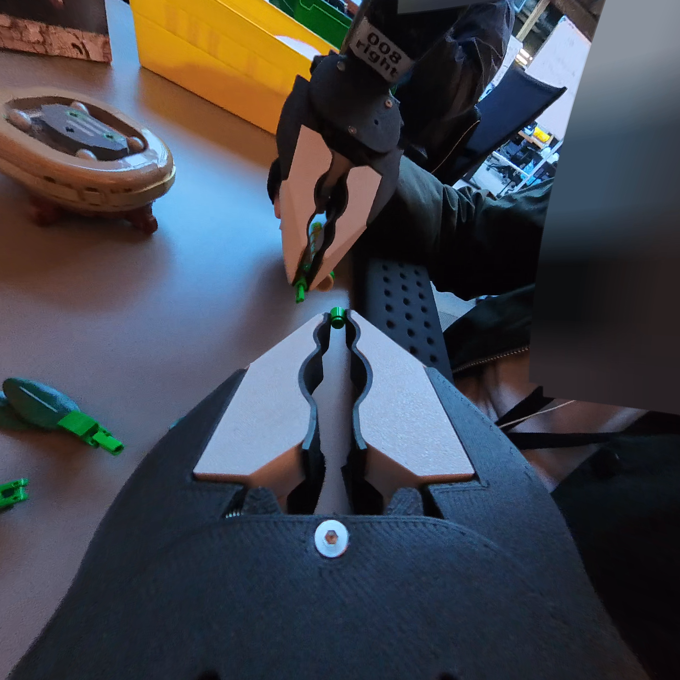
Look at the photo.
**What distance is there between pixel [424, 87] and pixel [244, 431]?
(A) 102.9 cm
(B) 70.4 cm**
A

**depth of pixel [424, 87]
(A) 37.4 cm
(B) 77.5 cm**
B

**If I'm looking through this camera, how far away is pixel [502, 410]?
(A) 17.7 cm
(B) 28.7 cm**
B

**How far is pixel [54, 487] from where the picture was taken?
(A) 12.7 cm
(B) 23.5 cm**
A

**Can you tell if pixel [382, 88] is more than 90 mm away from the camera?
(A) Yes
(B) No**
A

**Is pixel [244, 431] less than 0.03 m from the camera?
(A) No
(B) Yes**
A

